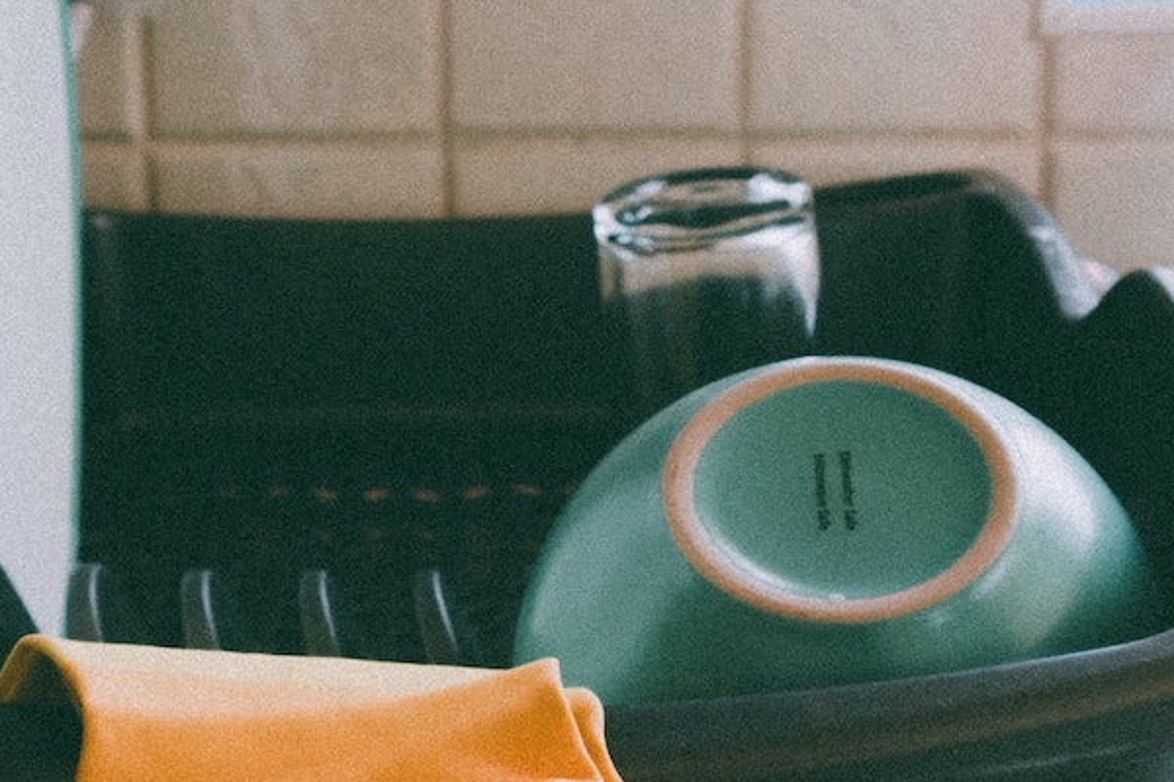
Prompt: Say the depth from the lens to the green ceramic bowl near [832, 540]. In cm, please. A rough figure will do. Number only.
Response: 56

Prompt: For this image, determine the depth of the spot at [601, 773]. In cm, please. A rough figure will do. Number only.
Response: 48

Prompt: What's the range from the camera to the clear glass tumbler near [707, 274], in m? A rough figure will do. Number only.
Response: 0.79

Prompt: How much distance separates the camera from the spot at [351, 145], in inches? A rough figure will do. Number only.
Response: 39

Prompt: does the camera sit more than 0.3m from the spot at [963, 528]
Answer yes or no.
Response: yes

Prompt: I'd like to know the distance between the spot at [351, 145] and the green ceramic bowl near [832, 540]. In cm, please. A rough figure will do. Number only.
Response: 46

